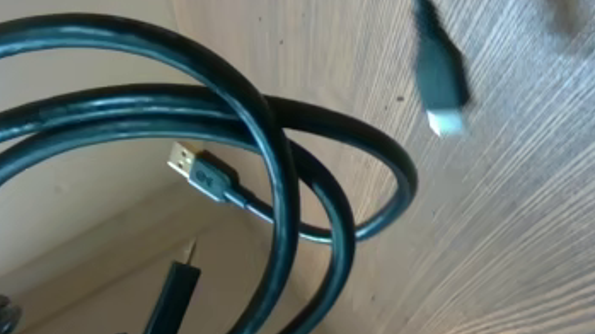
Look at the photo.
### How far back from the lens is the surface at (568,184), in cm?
24.3 cm

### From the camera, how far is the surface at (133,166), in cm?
96.4 cm

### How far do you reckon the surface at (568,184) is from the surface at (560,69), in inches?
2.3 in

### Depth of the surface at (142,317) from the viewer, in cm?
99.8 cm

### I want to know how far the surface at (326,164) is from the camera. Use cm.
51.5 cm

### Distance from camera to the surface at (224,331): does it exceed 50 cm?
Yes

